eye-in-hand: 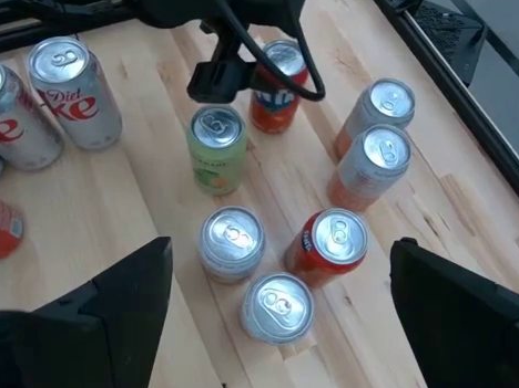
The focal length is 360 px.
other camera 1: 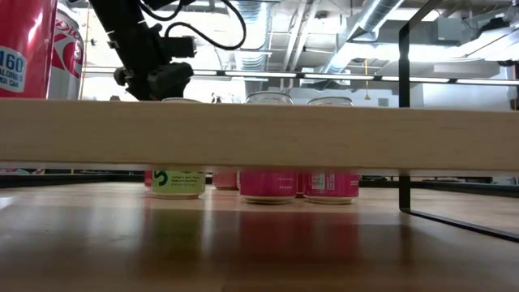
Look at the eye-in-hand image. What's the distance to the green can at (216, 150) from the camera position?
14.6 inches
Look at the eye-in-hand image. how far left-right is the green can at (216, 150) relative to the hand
left: 1.9 inches
